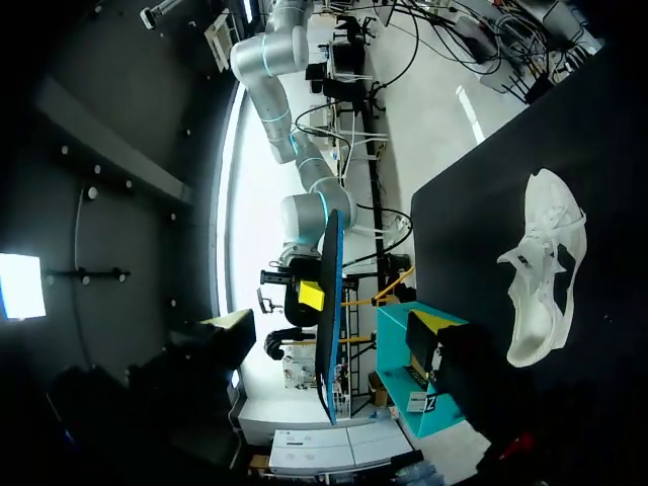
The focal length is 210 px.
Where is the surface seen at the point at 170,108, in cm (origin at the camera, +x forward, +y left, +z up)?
(215.2, 251.1, 198.4)

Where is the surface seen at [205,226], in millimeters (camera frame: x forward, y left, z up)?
(2911, 1974, 149)

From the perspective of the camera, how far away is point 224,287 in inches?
108.56

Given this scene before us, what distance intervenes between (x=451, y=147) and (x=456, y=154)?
95 mm

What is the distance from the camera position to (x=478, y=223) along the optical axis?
0.404 m

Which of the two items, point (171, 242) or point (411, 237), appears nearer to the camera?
point (411, 237)

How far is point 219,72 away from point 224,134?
1.875 metres

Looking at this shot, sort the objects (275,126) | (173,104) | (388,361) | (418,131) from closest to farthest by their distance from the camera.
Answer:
(275,126) → (388,361) → (418,131) → (173,104)

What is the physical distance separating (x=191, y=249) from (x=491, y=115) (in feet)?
12.807

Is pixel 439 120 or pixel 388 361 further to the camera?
pixel 439 120

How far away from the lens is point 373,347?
9.467 ft

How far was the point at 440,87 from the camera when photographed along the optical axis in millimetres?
1356

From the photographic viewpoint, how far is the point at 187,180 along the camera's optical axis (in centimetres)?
287.9

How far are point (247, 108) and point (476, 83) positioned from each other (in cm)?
387.8

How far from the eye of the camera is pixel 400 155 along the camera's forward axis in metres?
2.479

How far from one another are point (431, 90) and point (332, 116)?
75.22 inches

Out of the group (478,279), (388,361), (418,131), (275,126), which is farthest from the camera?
(418,131)

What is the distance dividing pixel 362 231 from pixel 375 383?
2.476 meters

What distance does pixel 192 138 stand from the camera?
2.953 metres

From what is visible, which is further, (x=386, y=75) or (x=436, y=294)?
(x=386, y=75)

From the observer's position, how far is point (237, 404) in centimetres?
258.5

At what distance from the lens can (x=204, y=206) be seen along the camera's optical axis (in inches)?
115.15

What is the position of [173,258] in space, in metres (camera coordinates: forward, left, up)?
(2.682, 2.495, -0.362)
